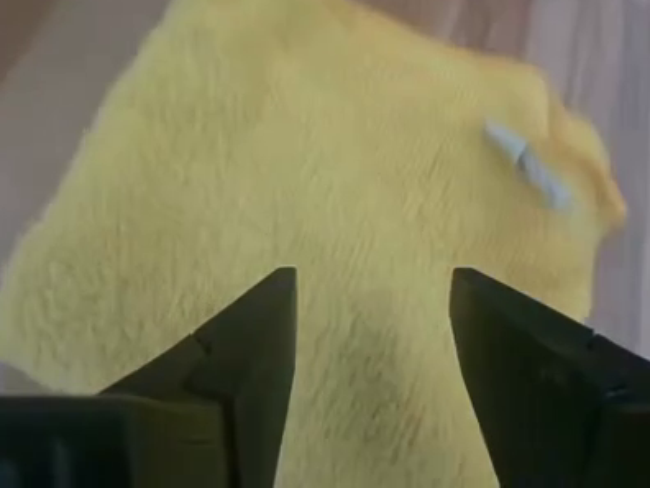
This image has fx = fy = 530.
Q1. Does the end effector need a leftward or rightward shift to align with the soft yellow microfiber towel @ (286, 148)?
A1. Left

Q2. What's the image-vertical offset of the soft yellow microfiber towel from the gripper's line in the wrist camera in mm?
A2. Up by 13 mm

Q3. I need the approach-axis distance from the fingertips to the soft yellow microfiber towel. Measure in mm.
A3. 58 mm

